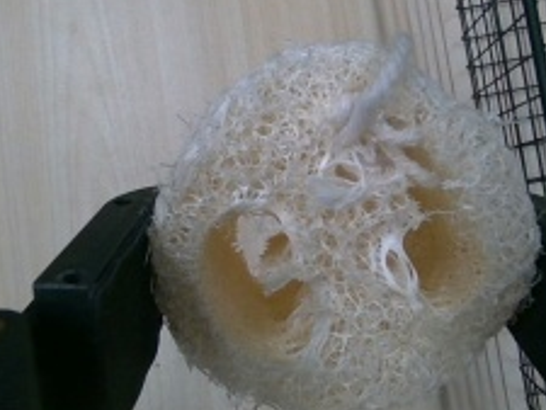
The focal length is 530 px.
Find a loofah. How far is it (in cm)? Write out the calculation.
Position in the image: (343, 234)
Opposite edges: (211, 375), (461, 104)
Size in pixels = √((461 − 211)² + (375 − 104)²) = 369 px
Physical size ≈ 5.4 cm
Depth = focal length × physical size ÷ size in pixels = 530 × 5.4 ÷ 369 = 7.8 cm
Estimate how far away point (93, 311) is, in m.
0.07
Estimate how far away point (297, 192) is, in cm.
7.3
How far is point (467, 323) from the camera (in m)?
0.08
